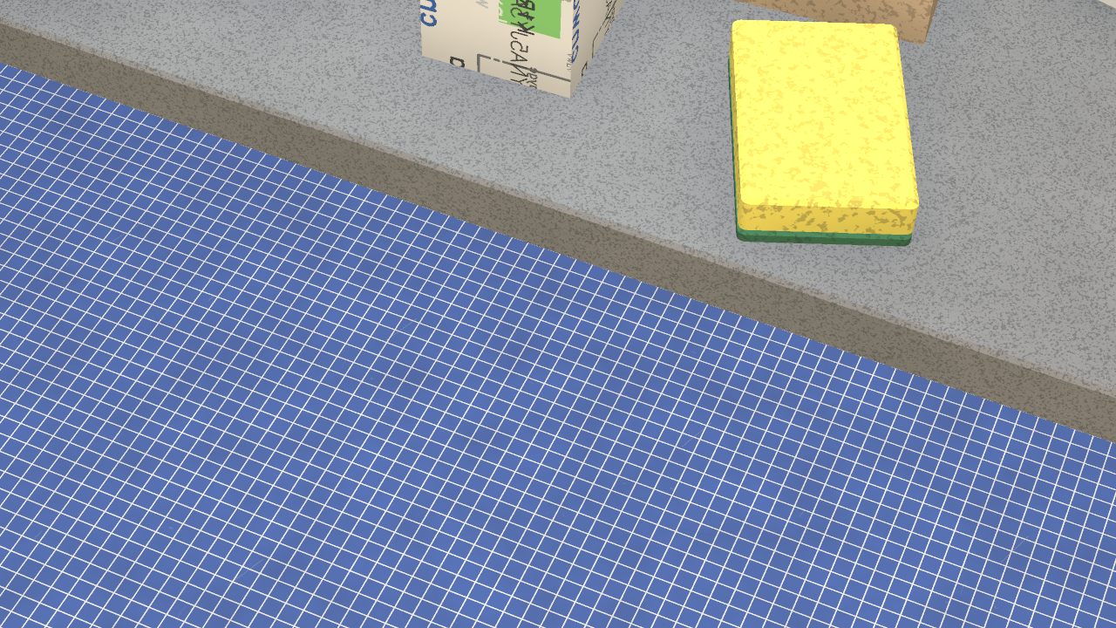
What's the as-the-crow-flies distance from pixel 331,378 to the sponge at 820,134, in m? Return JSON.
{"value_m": 1.12}
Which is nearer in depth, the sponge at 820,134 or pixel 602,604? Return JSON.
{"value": "sponge at 820,134"}
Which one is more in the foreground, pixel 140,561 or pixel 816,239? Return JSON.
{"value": "pixel 816,239"}
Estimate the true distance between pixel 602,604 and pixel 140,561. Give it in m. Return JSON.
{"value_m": 0.40}
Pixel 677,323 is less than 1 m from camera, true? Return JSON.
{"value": false}
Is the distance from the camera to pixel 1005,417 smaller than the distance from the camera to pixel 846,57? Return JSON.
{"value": false}
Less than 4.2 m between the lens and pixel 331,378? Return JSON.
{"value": true}
